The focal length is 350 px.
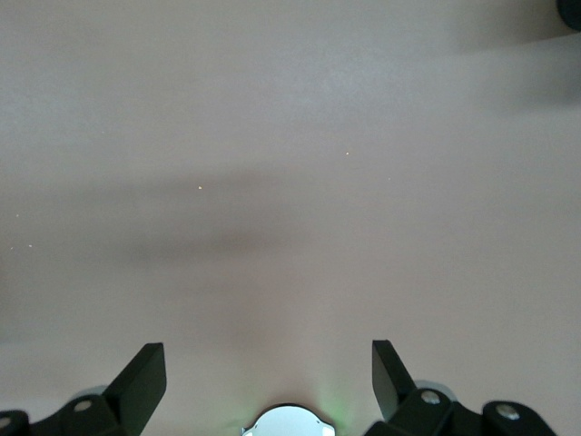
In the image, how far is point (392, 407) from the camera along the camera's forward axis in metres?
0.12

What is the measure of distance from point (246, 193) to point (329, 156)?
14.8 centimetres

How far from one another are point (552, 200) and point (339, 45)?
441 mm

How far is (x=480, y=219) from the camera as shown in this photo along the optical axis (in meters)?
0.60

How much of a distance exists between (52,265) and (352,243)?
0.53 metres

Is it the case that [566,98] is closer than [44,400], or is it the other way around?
[566,98]

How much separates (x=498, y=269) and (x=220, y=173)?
518mm

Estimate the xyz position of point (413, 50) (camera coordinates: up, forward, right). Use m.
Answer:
(0.255, 0.527, 0.182)

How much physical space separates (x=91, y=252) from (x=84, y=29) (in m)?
0.35

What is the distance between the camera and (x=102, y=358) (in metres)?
0.67

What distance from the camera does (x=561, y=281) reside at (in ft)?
2.08

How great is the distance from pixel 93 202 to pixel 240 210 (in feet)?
0.81

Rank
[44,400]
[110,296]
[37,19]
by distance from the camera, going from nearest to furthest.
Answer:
[37,19]
[110,296]
[44,400]

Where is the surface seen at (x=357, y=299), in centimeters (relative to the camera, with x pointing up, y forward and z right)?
(-14.5, 63.9, 11.7)

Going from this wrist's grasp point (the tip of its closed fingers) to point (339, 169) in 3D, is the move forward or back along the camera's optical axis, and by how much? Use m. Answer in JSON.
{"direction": "forward", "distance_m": 0.411}

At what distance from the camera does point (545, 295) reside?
643 mm

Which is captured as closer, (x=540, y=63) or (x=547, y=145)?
(x=540, y=63)

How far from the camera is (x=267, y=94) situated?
0.54 m

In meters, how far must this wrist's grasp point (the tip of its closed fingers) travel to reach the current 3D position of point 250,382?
0.59

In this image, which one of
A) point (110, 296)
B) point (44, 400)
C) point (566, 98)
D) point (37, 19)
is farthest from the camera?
point (44, 400)

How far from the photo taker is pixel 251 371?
0.68 m

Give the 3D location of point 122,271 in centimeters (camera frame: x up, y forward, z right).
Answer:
(-9.1, 61.8, -30.2)

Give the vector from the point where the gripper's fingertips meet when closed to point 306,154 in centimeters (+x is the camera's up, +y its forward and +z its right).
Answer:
(16.4, 40.3, 3.3)

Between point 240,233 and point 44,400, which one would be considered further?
point 44,400

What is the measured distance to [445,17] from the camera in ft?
1.69

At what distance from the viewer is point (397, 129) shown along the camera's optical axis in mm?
558

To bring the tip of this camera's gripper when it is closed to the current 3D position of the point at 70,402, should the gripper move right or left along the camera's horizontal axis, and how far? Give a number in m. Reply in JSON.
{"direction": "left", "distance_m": 0.057}
